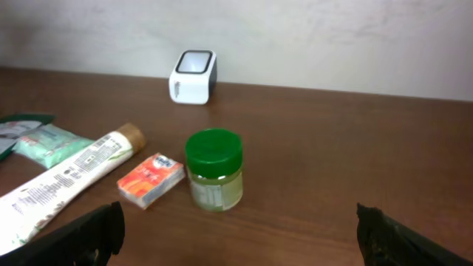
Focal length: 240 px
Which direction, left or right from the camera's perspective, does the green glove package near (48, 146) travel if someone pushes it directly toward the jar near (214, 148)? right
If a reach ended at the green glove package near (48, 146) instead of the jar near (214, 148), which way must the arm go to fix it, right or left? right
